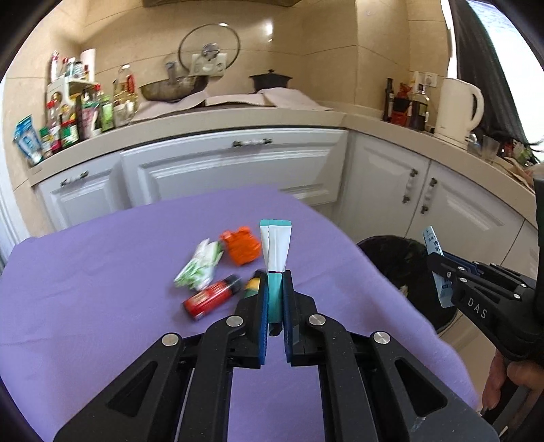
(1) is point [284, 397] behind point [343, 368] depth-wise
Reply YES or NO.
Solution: YES.
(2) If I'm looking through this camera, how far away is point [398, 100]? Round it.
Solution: 77 centimetres.
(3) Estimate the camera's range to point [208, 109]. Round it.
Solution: 53 centimetres.
